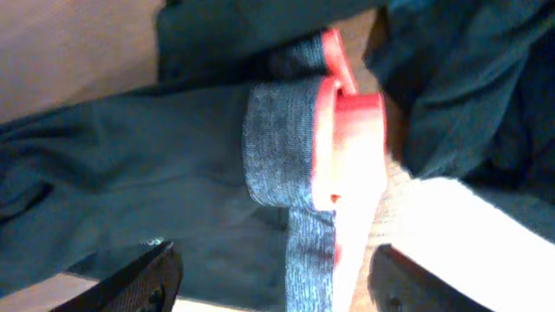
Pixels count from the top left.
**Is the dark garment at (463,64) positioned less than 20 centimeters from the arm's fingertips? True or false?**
true

